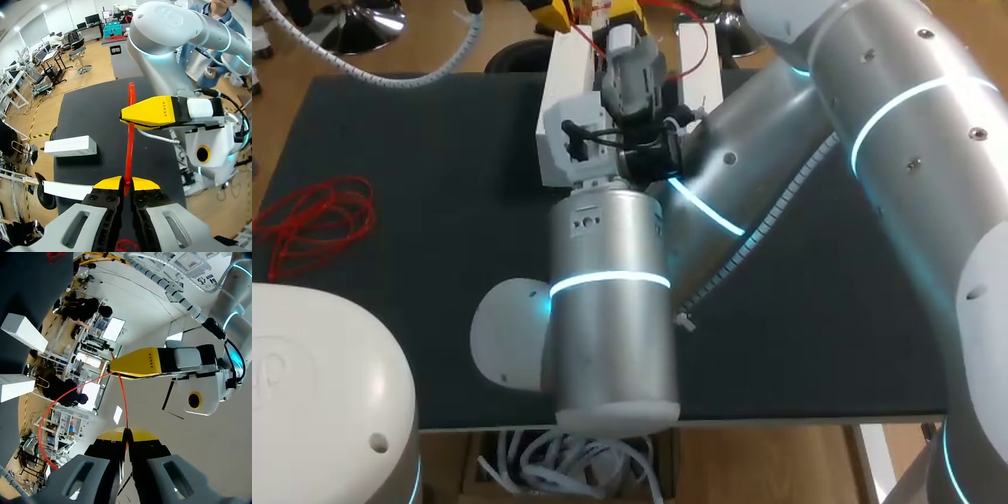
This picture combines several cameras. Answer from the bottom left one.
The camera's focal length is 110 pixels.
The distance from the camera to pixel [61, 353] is 3241 millimetres.
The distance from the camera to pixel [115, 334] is 2414 millimetres.
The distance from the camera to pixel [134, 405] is 3126 millimetres.
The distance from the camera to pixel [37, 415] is 2277 millimetres.
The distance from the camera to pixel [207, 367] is 111 millimetres.
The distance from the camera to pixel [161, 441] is 1684 millimetres.
